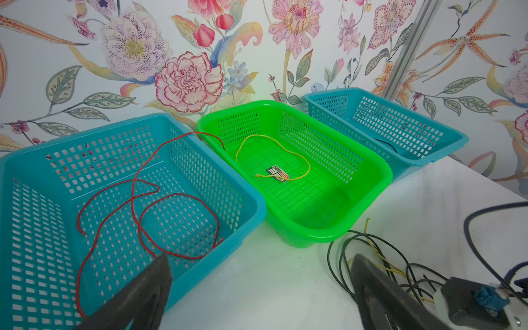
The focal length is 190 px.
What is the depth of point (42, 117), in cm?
36.3
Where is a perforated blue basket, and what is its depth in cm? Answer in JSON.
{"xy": [55, 173], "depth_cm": 32.8}
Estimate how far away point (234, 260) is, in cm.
29.6
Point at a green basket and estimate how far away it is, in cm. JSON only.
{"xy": [316, 205], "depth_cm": 38.3}
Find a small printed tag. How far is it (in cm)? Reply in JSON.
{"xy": [274, 170], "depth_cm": 45.3}
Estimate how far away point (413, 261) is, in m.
0.32
